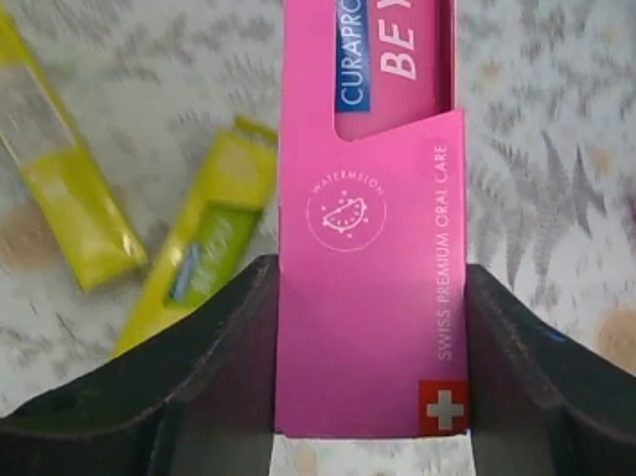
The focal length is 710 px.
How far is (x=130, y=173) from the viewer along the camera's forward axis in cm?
42.0

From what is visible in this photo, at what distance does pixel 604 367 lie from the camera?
0.088 meters

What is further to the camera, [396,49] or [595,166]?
[595,166]

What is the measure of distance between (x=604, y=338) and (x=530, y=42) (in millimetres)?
204

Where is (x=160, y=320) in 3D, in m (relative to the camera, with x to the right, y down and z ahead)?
(-0.080, 0.042, 0.374)

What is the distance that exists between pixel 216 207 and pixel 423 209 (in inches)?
10.63

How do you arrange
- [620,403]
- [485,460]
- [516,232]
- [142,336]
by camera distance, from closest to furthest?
[620,403], [485,460], [142,336], [516,232]

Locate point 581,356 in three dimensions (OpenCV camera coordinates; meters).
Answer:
(0.035, 0.016, 0.091)

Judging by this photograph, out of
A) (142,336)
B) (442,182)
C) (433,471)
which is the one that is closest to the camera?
(442,182)

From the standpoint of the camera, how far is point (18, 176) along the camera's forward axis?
0.413 m

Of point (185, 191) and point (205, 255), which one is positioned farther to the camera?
point (185, 191)

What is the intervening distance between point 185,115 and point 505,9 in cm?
22.8

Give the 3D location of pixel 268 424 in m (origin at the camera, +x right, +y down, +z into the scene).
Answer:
(-0.008, 0.032, 0.123)

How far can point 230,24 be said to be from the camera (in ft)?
1.457

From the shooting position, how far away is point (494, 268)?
0.435 metres

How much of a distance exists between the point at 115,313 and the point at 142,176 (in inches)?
3.13

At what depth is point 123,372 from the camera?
89 mm

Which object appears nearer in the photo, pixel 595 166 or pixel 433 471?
pixel 433 471

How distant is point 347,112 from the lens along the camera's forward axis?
14.1 centimetres

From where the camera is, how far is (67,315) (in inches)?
15.84

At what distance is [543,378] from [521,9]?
1.443 ft

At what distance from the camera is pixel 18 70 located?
385 mm

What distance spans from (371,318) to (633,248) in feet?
1.220
